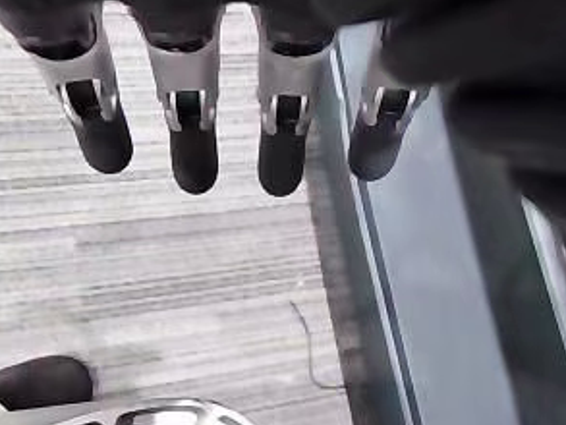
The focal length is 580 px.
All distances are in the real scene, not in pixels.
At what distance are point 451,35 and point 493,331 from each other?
1.666 feet

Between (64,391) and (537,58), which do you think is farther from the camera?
(64,391)

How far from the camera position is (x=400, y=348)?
0.501 m

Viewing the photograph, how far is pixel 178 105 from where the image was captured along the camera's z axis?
15.8 centimetres

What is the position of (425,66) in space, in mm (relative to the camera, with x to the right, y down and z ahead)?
(18, -17, 77)

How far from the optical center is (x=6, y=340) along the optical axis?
20.92 inches

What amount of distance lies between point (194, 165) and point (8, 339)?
1.461ft

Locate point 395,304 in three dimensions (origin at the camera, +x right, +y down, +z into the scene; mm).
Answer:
(100, 81, 514)

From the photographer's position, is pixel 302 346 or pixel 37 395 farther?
pixel 302 346

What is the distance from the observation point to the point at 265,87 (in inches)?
6.22

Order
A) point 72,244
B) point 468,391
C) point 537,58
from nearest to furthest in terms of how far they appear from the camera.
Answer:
point 537,58 < point 468,391 < point 72,244

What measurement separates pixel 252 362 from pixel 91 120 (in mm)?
474

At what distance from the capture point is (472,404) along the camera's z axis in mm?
504

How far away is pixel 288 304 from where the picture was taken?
24.46 inches

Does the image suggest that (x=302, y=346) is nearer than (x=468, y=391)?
No

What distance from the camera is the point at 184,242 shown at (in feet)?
2.001

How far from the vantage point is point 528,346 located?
0.535 meters

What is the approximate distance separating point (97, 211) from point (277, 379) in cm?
25.2

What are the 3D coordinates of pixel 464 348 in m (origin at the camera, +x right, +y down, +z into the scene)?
(0.164, 0.122, 0.518)

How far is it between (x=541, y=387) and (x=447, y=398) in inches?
3.84

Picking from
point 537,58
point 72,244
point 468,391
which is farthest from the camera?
point 72,244

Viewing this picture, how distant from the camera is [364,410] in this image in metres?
0.602

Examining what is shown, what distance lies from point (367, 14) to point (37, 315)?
0.545 metres
